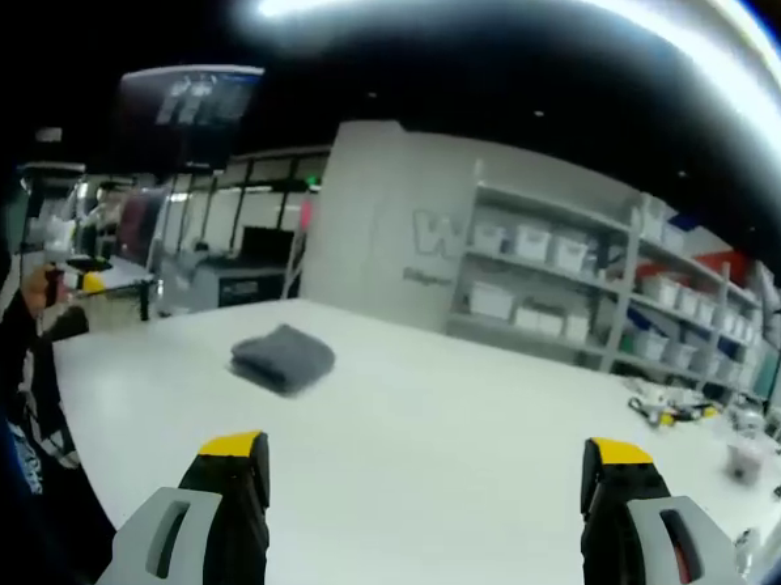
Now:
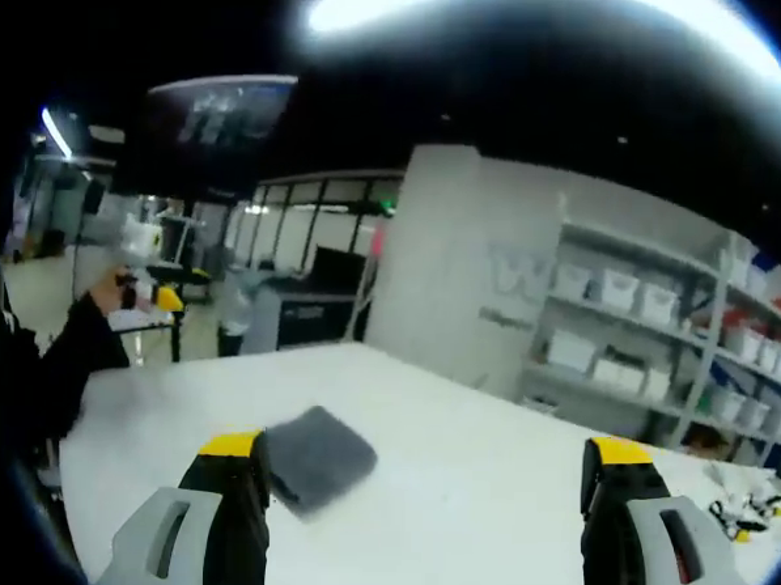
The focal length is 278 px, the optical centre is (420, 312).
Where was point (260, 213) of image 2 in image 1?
[187, 200]
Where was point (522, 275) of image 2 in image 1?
[441, 236]
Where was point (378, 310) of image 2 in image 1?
[309, 279]
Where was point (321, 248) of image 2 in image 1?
[248, 227]
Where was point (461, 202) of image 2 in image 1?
[383, 173]
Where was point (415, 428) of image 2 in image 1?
[361, 345]
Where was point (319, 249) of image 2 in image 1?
[247, 228]
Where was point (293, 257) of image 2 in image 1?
[222, 238]
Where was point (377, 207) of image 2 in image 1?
[301, 184]
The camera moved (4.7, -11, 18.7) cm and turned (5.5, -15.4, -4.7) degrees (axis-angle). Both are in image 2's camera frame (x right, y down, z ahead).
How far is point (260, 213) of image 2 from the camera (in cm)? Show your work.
Match in image 1: (187, 200)
Lens distortion: too large to triangulate
Depth by eye ≈ 469.5 cm
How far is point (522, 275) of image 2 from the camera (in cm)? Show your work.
Match in image 1: (441, 236)
Lens distortion: small
With the camera's turn undone = (441, 236) rotated by (-5.5, 15.4, 4.7) degrees = (524, 266)
Parallax in y = 266 - 275 = -9 px, too small to triangulate
Depth by eye ≈ 247.5 cm
